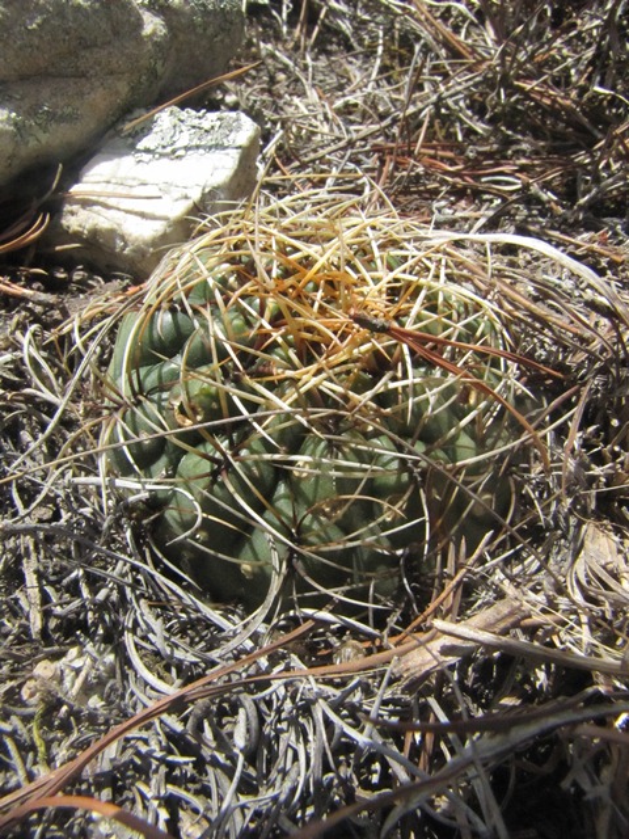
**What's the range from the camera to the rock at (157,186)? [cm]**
40.2 centimetres

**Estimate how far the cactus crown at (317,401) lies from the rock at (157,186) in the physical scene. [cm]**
12.0 centimetres

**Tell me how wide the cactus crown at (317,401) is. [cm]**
10.8 centimetres

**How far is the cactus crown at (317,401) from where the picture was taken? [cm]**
31.7 centimetres

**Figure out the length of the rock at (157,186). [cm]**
7.4 centimetres

